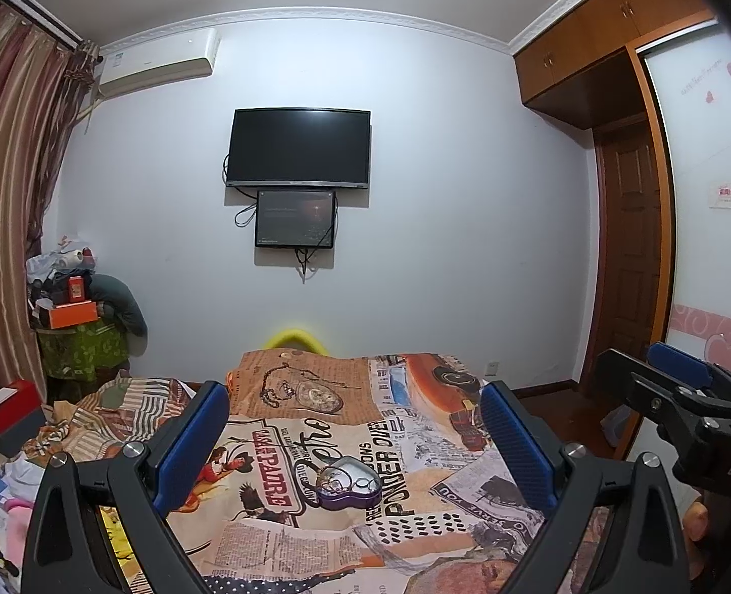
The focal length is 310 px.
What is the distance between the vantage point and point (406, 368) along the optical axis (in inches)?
39.39

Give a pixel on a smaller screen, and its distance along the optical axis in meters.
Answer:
(296,219), 1.474 meters

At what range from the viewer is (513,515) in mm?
336

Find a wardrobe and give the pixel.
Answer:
(698, 224)

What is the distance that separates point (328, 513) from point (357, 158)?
4.949 ft

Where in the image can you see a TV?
[301,148]

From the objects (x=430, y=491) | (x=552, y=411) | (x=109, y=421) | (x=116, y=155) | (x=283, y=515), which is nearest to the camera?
(x=283, y=515)

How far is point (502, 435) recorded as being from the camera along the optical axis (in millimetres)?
100

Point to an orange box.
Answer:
(74, 315)

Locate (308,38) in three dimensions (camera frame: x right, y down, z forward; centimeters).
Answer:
(-32.6, -157.0, 137.8)

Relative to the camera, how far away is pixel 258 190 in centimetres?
144.1

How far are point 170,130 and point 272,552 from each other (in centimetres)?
194.7

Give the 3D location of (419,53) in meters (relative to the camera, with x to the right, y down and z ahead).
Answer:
(0.356, -1.528, 1.494)

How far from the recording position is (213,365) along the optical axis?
62.18 inches

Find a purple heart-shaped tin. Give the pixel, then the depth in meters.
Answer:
(349,484), 0.421 meters

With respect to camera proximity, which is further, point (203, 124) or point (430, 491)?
point (203, 124)

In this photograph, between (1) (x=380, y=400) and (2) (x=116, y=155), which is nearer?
(1) (x=380, y=400)

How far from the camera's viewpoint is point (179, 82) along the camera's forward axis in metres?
1.293

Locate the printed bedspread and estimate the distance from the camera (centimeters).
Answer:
[304, 537], 32.0 centimeters

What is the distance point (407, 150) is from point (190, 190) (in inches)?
47.86

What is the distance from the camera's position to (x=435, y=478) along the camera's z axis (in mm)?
439

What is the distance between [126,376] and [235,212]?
3.873 feet

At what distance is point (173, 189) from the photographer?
140.2 centimetres
